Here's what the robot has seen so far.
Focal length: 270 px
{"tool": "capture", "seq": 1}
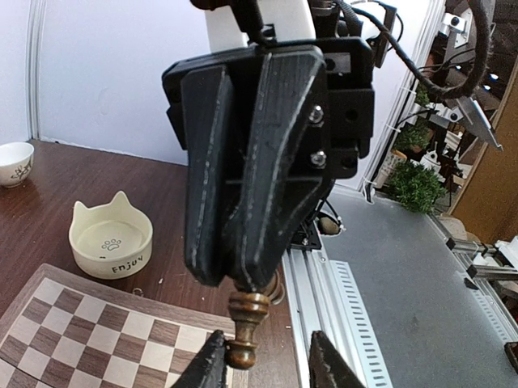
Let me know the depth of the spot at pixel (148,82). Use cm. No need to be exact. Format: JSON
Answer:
{"answer_cm": 59}
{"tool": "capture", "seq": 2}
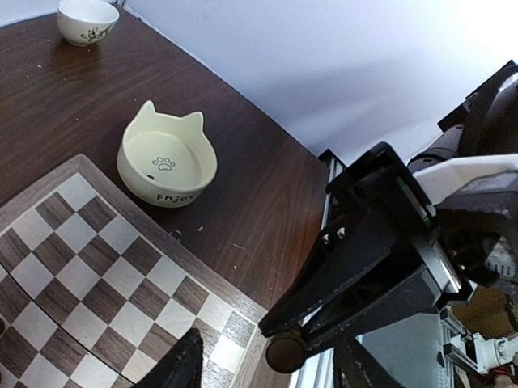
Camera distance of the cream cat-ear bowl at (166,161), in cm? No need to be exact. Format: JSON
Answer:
{"answer_cm": 34}
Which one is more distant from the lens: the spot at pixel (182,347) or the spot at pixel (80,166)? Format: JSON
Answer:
{"answer": "spot at pixel (80,166)"}
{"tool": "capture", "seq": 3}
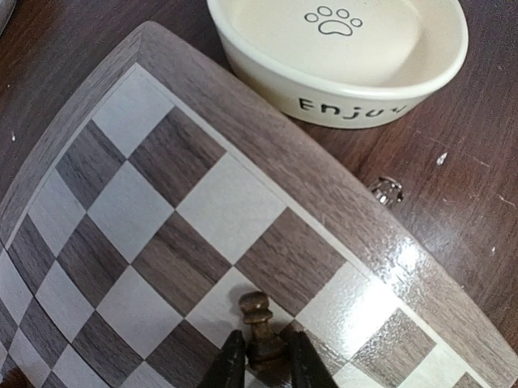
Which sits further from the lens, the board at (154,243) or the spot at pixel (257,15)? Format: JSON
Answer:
{"answer": "spot at pixel (257,15)"}
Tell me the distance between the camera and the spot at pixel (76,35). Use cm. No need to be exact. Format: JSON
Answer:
{"answer_cm": 14}
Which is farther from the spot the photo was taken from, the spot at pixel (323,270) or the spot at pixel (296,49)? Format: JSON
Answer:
{"answer": "spot at pixel (296,49)"}
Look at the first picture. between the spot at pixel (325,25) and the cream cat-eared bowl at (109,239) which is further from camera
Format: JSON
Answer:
{"answer": "cream cat-eared bowl at (109,239)"}
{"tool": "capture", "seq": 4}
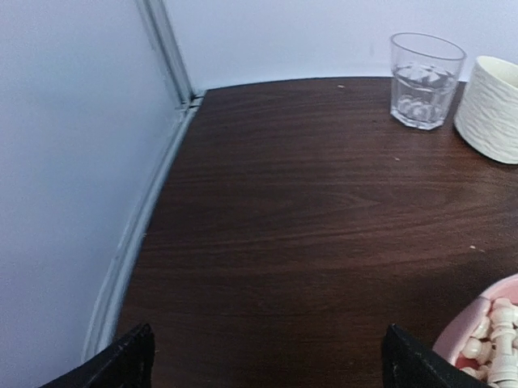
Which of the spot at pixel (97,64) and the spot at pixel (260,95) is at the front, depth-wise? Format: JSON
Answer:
{"answer": "spot at pixel (97,64)"}
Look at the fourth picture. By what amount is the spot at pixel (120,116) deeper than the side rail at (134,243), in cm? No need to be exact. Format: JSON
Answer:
{"answer_cm": 5}
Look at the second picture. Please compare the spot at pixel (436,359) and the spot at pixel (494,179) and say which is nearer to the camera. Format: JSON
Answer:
{"answer": "spot at pixel (494,179)"}
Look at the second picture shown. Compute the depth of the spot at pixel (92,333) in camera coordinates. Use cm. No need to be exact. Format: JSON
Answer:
{"answer_cm": 17}
